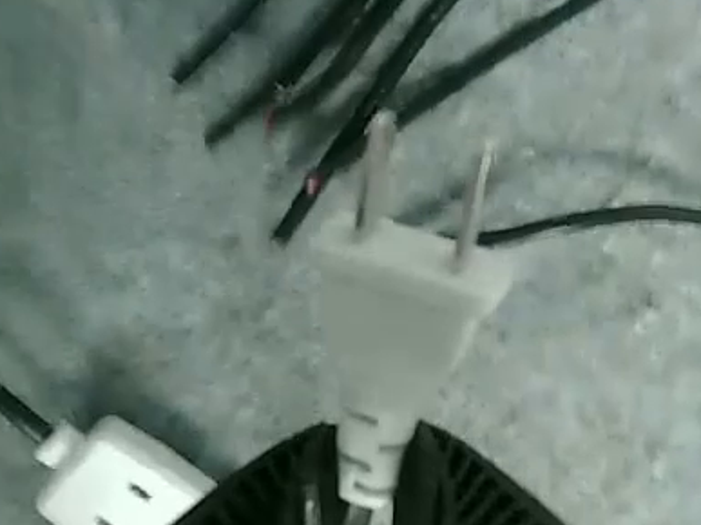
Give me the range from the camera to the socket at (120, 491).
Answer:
21.4 cm
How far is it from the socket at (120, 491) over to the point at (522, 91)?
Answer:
15.7 cm
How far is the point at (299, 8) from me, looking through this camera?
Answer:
23.7 cm
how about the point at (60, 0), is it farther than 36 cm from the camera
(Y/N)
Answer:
N
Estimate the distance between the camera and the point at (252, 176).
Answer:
23.8 cm
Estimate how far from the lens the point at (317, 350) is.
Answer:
24.1 cm
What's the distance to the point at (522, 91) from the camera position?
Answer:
24.0 cm
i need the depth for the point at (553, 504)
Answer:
24.4 cm
